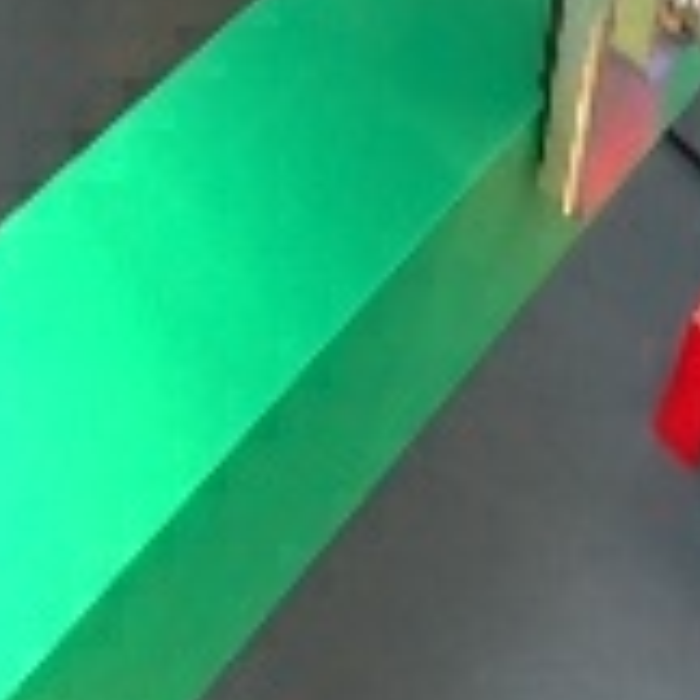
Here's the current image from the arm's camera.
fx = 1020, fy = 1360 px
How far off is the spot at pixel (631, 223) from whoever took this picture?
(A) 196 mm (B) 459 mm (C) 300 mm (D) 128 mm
B
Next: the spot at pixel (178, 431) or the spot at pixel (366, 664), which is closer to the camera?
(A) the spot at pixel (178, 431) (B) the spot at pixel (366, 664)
A
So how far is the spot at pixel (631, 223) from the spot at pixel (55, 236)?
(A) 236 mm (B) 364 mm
B
